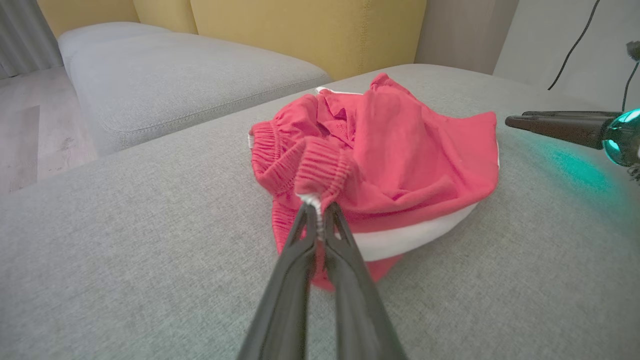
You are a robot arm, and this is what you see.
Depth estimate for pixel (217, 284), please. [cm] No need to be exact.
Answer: 14 centimetres
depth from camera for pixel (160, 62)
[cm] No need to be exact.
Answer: 62 centimetres
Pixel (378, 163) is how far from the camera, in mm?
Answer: 170 millimetres
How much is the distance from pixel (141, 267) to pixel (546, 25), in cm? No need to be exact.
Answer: 116 centimetres
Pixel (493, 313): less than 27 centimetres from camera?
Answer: yes
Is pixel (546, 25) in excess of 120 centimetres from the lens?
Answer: no
